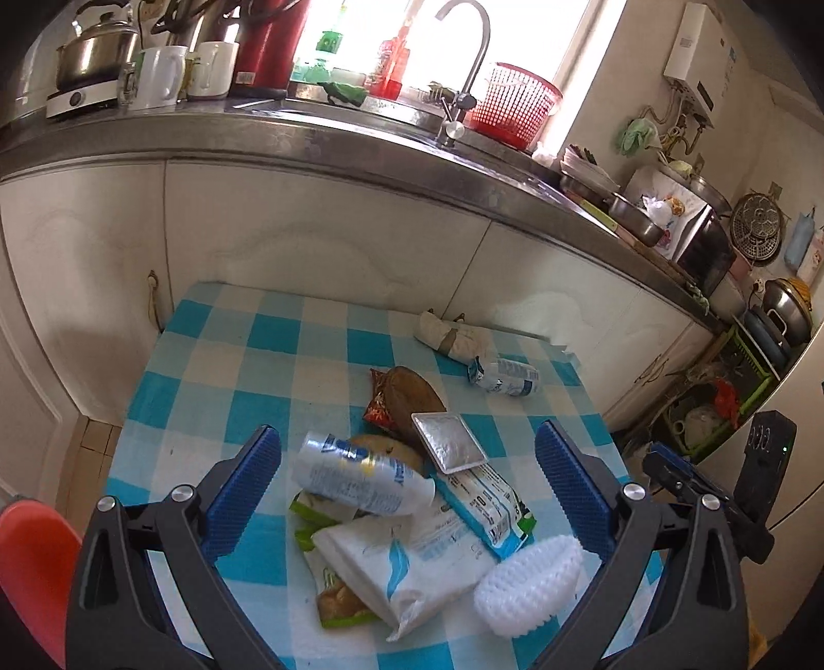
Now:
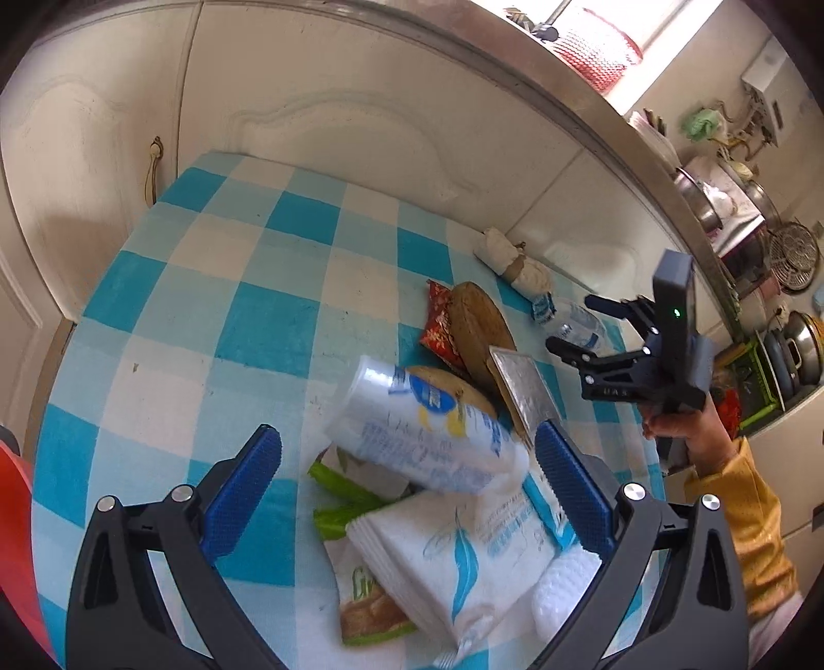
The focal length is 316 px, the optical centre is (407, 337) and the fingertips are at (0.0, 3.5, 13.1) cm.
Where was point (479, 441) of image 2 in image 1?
[385, 476]
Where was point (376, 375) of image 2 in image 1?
[314, 443]
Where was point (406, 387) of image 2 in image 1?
[333, 447]
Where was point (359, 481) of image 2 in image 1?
[322, 511]
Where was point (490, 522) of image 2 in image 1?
[424, 538]
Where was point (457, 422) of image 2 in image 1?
[367, 466]
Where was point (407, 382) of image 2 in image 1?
[334, 445]
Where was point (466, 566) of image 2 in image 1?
[399, 564]
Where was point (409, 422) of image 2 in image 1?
[335, 469]
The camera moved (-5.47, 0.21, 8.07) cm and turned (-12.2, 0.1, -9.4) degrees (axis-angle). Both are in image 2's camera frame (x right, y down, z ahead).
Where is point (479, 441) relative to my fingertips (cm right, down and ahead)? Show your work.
In image 1: (385, 476)
Lens distortion: small
Without the rotation = (385, 476) rotated by (12.2, -0.1, 9.4) degrees = (370, 397)
Shift in x = 370 - 479 = -109 px
Pixels from centre = 370 - 407 = -37 px
Depth = (focal length · move right - pixels from centre · move ahead) / shift = (316 · (-5.47) - (-37) · 8.07) / (-109) = (-1728.52 - (-298.59)) / (-109) = -1429.93 / (-109) = 13.1 cm
Right of the camera ≈ 3.2 cm
Down from the camera ≈ 4.6 cm
From the fingertips = (right, down, depth) - fingertips = (3.2, 4.6, 13.1) - (0.0, 3.5, 13.1) = (3.2, 1.1, 0.0) cm
Between the fingers? maybe
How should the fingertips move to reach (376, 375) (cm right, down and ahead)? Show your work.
In image 1: (314, 443)
Lens distortion: too large to triangulate
Depth ≈ 11.5 cm
Right of the camera = (x - centre x) · depth / focal length = (376 - 407) · 11.5 / 316 = -1.1 cm
Down from the camera = (y - centre y) · depth / focal length = (375 - 337) · 11.5 / 316 = 1.4 cm
From the fingertips = (right, down, depth) - fingertips = (-1.1, 1.4, 11.5) - (0.0, 3.5, 13.1) = (-1.1, -2.1, -1.6) cm
Between the fingers? no
